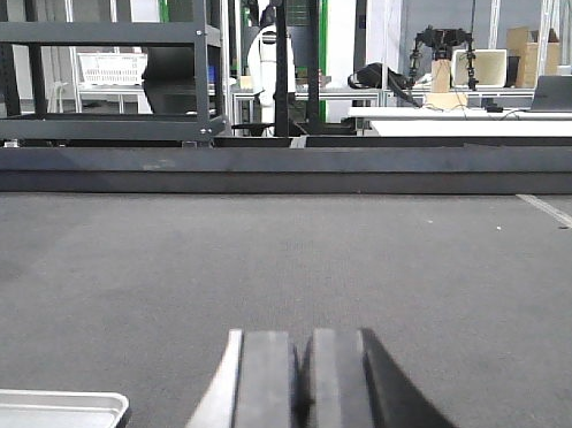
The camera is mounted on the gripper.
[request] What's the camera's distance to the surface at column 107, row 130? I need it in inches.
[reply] That's 65 in.
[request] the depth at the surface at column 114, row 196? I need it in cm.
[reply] The camera is 103 cm from the surface at column 114, row 196.
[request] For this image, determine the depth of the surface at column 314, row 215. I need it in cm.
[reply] 87 cm, roughly.
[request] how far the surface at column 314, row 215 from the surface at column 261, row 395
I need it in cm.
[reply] Around 78 cm.
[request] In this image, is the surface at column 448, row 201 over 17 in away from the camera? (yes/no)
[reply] yes
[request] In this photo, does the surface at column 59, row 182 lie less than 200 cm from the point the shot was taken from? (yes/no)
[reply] yes
